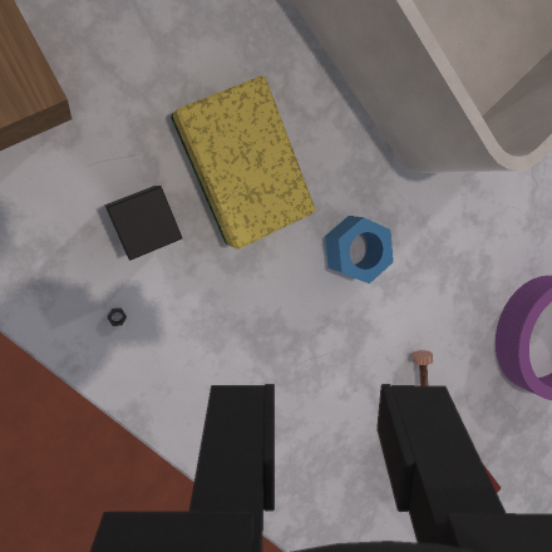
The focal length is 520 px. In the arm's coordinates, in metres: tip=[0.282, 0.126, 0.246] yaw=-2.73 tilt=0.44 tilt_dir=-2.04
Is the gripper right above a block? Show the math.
Block: pixel (143, 222)
Spot straight below the gripper: (163, 254)
Error right in the picture ~ -0.014 m
Error up in the picture ~ 0.023 m
Picture right, in the arm's axes = (cos(yaw), sin(yaw)) = (cos(-2.73), sin(-2.73)) = (-0.916, -0.400)
Picture up, in the arm's axes = (-sin(yaw), cos(yaw)) = (0.400, -0.916)
Move = error right * picture right + error up * picture up = -0.014 * (-0.916, -0.400) + 0.023 * (0.400, -0.916) = (0.022, -0.015) m
Target = tip + move = (0.282, 0.126) + (0.022, -0.015) = (0.304, 0.111) m
Length of the move = sqrt(0.022**2 + (-0.015)**2) = 0.027 m
Lined up (within 0.02 m)? 0.027 >= 0.02, so no
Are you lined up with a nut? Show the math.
Nut: pixel (117, 323)
Spot straight below the gripper: (163, 254)
Error right in the picture ~ -0.030 m
Error up in the picture ~ -0.038 m
Picture right, in the arm's axes = (cos(yaw), sin(yaw)) = (cos(-2.73), sin(-2.73)) = (-0.916, -0.400)
Picture up, in the arm's axes = (-sin(yaw), cos(yaw)) = (0.400, -0.916)
Move = error right * picture right + error up * picture up = -0.030 * (-0.916, -0.400) + (-0.038) * (0.400, -0.916) = (0.012, 0.047) m
Target = tip + move = (0.282, 0.126) + (0.012, 0.047) = (0.294, 0.173) m
Length of the move = sqrt(0.012**2 + 0.047**2) = 0.049 m
Lined up (within 0.02 m)? 0.049 >= 0.02, so no
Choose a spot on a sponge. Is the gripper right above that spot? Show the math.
Sponge: pixel (244, 162)
Spot straight below the gripper: (163, 254)
Error right in the picture ~ 0.045 m
Error up in the picture ~ 0.055 m
Picture right, in the arm's axes = (cos(yaw), sin(yaw)) = (cos(-2.73), sin(-2.73)) = (-0.916, -0.400)
Picture up, in the arm's axes = (-sin(yaw), cos(yaw)) = (0.400, -0.916)
Move = error right * picture right + error up * picture up = 0.045 * (-0.916, -0.400) + 0.055 * (0.400, -0.916) = (-0.019, -0.068) m
Target = tip + move = (0.282, 0.126) + (-0.019, -0.068) = (0.263, 0.058) m
Length of the move = sqrt((-0.019)**2 + (-0.068)**2) = 0.071 m
Lined up (within 0.02 m)? 0.071 >= 0.02, so no
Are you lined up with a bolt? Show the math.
Bolt: pixel (422, 361)
Spot straight below the gripper: (163, 254)
Error right in the picture ~ 0.180 m
Error up in the picture ~ -0.085 m
Picture right, in the arm's axes = (cos(yaw), sin(yaw)) = (cos(-2.73), sin(-2.73)) = (-0.916, -0.400)
Picture up, in the arm's axes = (-sin(yaw), cos(yaw)) = (0.400, -0.916)
Move = error right * picture right + error up * picture up = 0.180 * (-0.916, -0.400) + (-0.085) * (0.400, -0.916) = (-0.199, 0.006) m
Target = tip + move = (0.282, 0.126) + (-0.199, 0.006) = (0.083, 0.132) m
Length of the move = sqrt((-0.199)**2 + 0.006**2) = 0.199 m
Lined up (within 0.02 m)? 0.199 >= 0.02, so no
